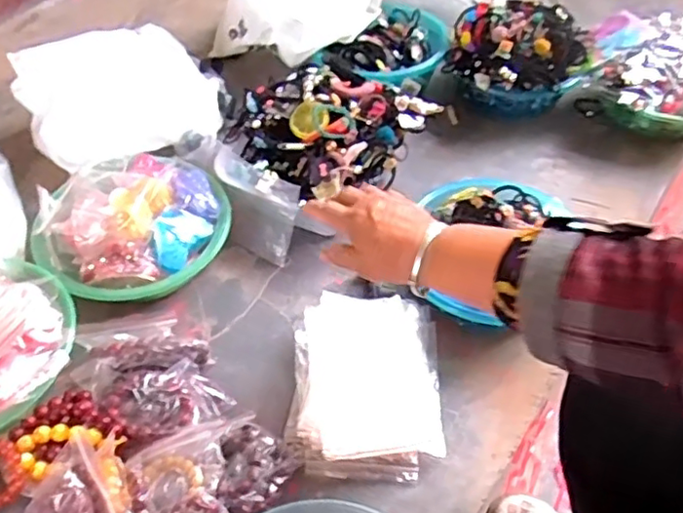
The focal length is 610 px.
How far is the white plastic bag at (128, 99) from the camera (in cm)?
94.6
